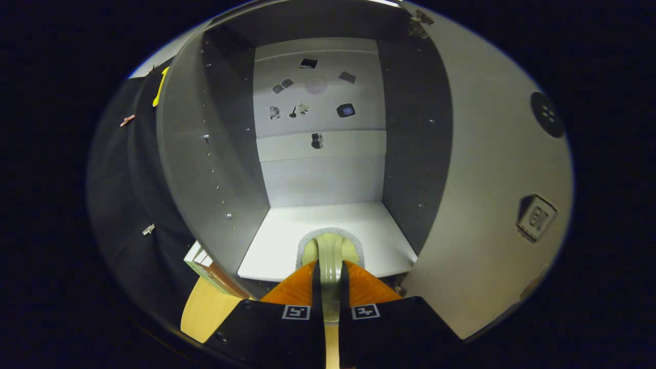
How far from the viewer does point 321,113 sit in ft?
1.25

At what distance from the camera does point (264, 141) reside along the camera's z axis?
0.40m

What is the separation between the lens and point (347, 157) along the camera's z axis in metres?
0.43

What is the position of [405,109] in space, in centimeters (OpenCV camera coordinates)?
(14.5, -18.4, 27.3)

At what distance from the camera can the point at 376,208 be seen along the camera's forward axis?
45.2cm

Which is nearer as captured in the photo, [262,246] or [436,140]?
[436,140]

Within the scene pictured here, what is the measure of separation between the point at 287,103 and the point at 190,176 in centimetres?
31.2

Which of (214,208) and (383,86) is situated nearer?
(214,208)

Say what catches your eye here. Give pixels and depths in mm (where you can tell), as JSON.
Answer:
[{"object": "cabinet door", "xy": [492, 205]}, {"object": "light wooden table", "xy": [205, 310]}, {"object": "cabinet floor", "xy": [277, 246], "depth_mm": 333}, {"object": "small striped box", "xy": [203, 258]}, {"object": "brush", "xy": [329, 256]}]

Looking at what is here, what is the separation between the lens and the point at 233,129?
0.29 meters

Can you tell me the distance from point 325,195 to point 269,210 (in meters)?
0.18

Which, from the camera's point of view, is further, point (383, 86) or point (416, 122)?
point (383, 86)

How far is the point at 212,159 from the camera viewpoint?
22.8 centimetres

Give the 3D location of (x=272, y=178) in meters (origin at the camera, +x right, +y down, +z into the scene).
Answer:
(-0.167, -0.042, 0.452)

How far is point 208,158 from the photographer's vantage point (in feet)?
0.71

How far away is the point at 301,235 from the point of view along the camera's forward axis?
367 millimetres

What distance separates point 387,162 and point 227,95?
0.42 m

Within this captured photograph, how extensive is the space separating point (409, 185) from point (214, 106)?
411 millimetres
